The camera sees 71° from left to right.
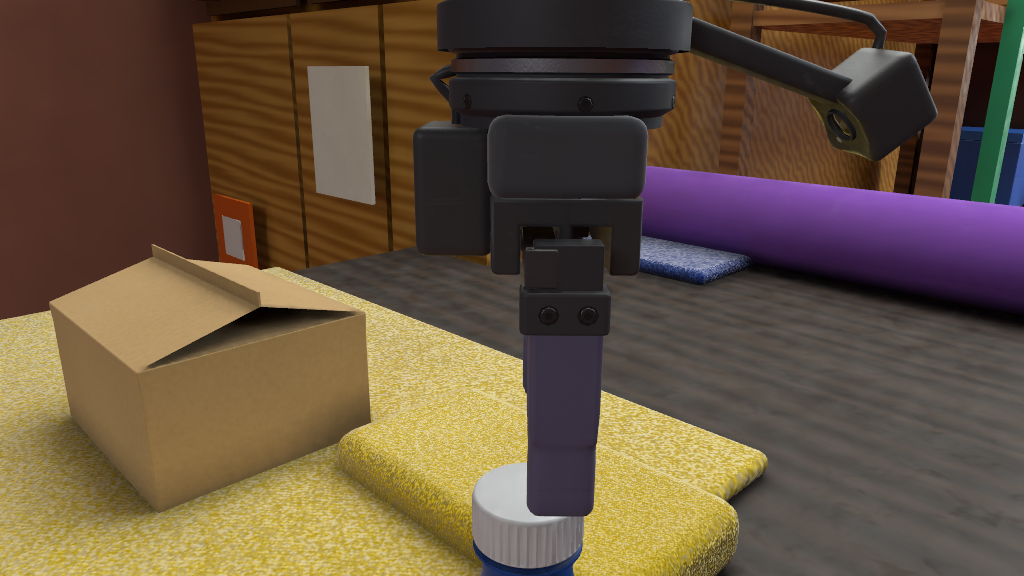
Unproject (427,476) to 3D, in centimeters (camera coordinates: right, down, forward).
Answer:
(-7.2, 16.0, 61.5)

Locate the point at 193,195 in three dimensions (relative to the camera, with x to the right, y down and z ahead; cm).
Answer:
(-119.3, -34.6, 271.4)

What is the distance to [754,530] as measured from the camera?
2.108 ft

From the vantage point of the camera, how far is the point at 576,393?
18.2cm

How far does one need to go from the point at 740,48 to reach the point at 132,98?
2739mm

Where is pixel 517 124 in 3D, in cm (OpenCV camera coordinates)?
(0.1, -4.0, 17.6)

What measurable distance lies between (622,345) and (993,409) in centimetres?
46.8

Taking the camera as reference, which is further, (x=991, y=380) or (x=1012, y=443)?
(x=991, y=380)

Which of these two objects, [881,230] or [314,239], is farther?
[314,239]

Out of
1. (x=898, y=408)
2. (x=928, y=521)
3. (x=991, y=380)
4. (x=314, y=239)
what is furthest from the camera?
(x=314, y=239)

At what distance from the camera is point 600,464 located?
634 mm

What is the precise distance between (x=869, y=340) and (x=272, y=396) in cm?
87.8

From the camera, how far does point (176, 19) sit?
254.7 cm

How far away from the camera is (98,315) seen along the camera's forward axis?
0.70 metres

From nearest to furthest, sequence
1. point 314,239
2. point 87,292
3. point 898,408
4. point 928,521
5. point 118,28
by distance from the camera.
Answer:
point 928,521
point 87,292
point 898,408
point 314,239
point 118,28

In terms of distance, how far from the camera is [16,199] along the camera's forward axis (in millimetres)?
2323

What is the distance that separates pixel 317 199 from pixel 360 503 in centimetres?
143.7

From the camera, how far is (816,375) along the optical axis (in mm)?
973

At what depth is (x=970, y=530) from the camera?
644mm

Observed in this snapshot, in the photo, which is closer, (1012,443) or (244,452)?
(244,452)

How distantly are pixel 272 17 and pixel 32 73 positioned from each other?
3.094 ft

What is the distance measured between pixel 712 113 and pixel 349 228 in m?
1.02

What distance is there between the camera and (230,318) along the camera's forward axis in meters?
0.64
